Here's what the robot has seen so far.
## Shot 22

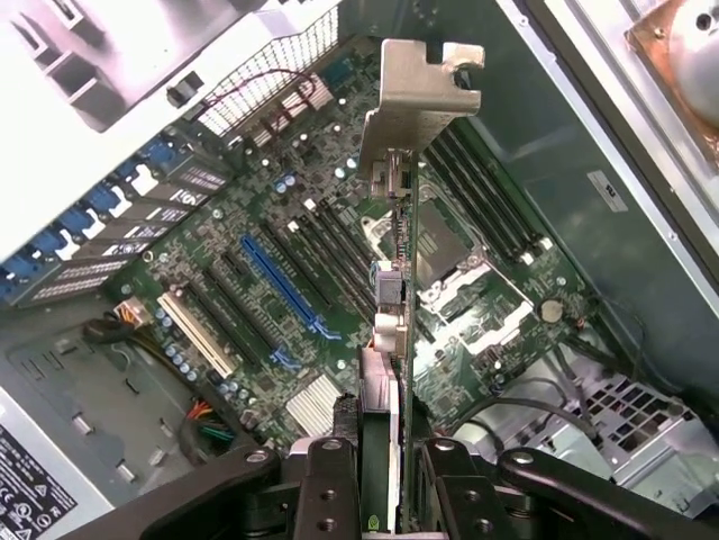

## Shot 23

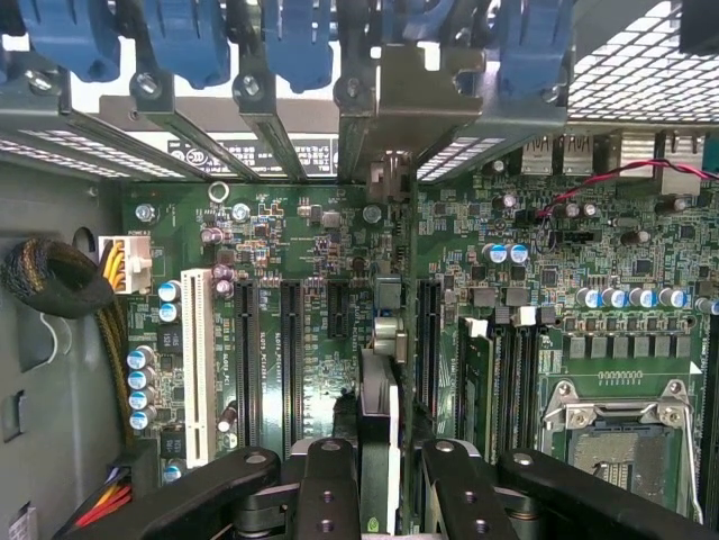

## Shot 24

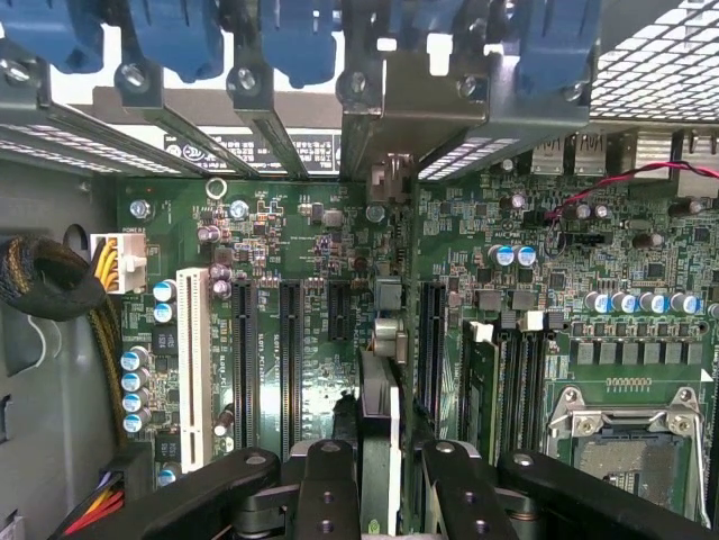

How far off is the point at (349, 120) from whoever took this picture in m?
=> 0.091 metres from the camera.
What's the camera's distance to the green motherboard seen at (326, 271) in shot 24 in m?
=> Around 0.194 metres.
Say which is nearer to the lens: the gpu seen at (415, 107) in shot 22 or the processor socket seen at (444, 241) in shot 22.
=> The gpu is closer to the camera.
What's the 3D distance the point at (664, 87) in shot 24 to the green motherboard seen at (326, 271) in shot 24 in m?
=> ~0.133 metres
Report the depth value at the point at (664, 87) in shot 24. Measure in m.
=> Somewhere near 0.122 metres.
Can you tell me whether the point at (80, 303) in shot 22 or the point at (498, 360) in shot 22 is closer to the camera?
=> The point at (80, 303) in shot 22 is closer.
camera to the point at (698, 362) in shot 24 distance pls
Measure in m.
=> About 0.200 metres from the camera.
